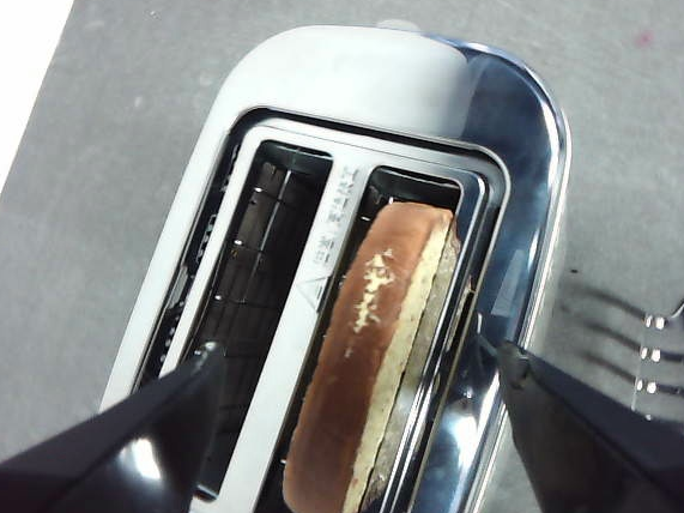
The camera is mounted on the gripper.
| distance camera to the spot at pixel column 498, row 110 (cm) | 20 |
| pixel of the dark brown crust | column 371, row 364 |
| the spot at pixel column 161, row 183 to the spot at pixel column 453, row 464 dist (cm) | 38 |
